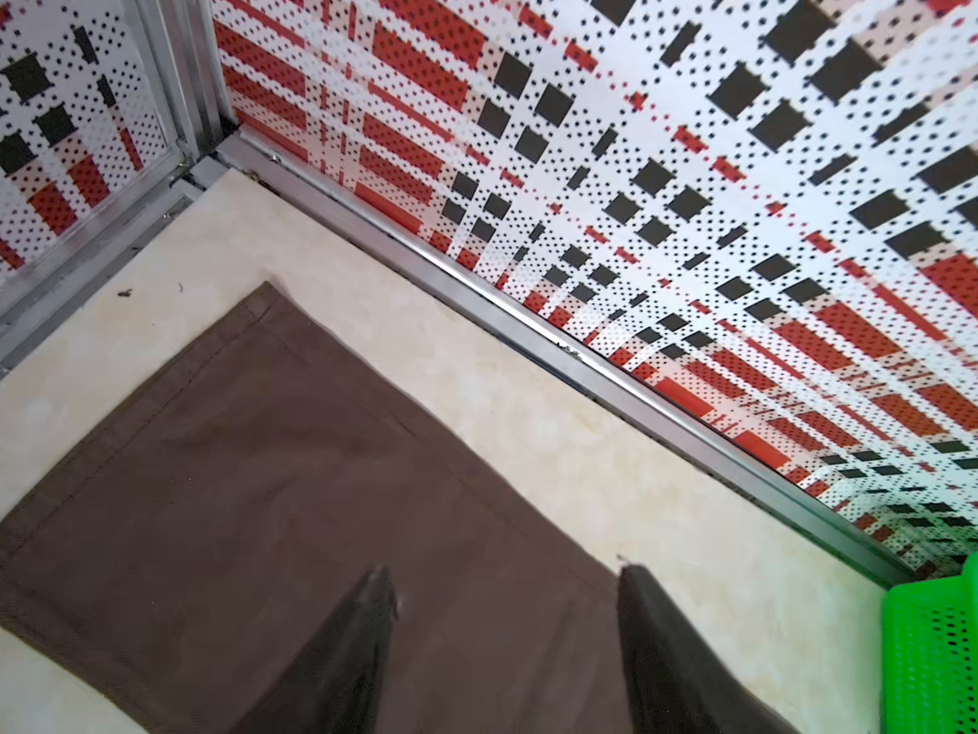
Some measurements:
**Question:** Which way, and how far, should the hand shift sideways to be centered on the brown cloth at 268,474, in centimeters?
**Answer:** Left by 15.7 centimeters

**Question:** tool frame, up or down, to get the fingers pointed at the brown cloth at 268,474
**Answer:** Down

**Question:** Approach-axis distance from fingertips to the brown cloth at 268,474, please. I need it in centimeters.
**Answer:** 15.8 centimeters

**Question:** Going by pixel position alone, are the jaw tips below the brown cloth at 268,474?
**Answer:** Yes

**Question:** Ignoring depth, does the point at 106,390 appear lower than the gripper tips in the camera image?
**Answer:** No

